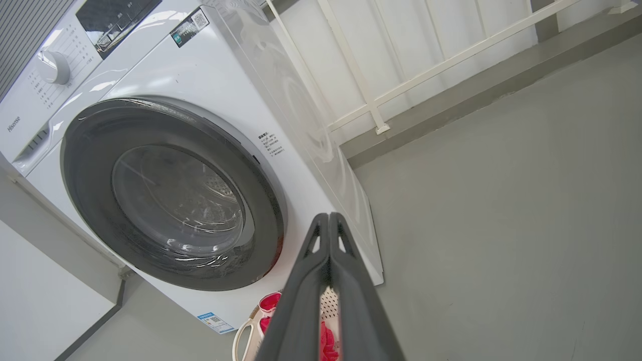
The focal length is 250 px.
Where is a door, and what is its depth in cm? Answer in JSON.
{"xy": [90, 166], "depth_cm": 47.4}
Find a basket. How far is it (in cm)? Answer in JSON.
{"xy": [243, 336], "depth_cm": 59.4}
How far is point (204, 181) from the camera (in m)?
0.56
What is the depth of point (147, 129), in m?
0.42
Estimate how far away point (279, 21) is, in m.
1.05
